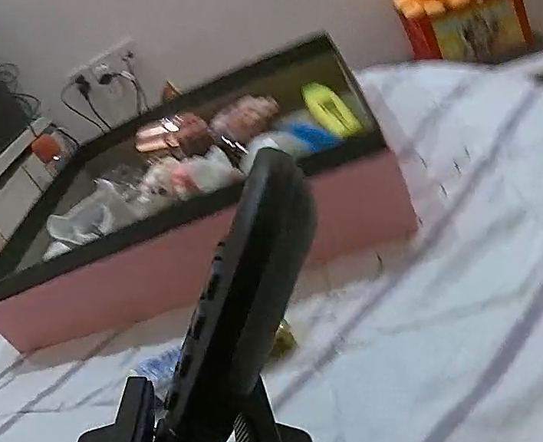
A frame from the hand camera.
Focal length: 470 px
A string stretched from pixel (15, 417) to pixel (13, 24) would measure 138.2 cm.
The distance of pixel (455, 208) from pixel (176, 14) is about 122.9 cm.
The nearer to the camera, of pixel (132, 183) and pixel (422, 319), is pixel (422, 319).
The difference in camera distance, pixel (100, 116) minus pixel (455, 208), is 116.3 cm.
Of pixel (176, 14) and pixel (15, 417), the one with the larger depth is pixel (176, 14).
The segment joining pixel (422, 319) and pixel (100, 116) has a length of 139.3 cm.
The range from the camera to pixel (13, 24) is 121.7 cm.
